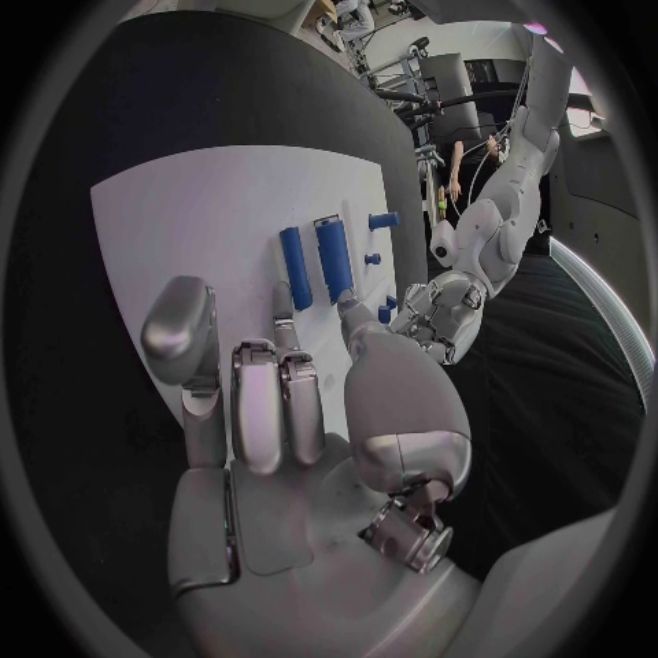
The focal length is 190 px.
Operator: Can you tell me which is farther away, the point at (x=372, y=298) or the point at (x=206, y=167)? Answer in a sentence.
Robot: Depth comparison of the point at (x=372, y=298) and the point at (x=206, y=167): the farther is the point at (x=372, y=298).
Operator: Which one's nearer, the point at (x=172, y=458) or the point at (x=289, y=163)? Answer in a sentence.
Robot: The point at (x=172, y=458) and the point at (x=289, y=163) differ in depth, and the closer of them is the point at (x=172, y=458).
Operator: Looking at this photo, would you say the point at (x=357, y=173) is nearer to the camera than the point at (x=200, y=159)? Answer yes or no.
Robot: No.
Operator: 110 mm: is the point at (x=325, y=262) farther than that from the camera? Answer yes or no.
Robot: Yes.
